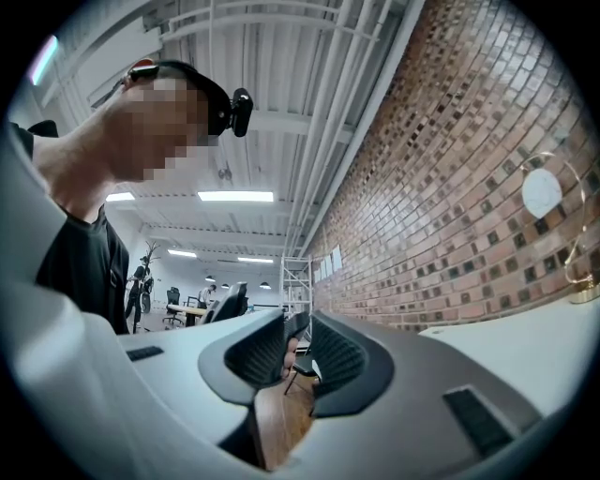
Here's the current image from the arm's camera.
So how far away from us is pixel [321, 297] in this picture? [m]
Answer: Somewhere near 2.226 metres.
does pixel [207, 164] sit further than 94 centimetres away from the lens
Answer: Yes
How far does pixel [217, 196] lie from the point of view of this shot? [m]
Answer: Approximately 1.993 metres.
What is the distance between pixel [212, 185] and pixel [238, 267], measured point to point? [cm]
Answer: The distance is about 356.3 centimetres.
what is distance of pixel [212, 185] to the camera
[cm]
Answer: 252.8 centimetres from the camera.
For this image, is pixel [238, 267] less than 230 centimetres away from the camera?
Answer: No
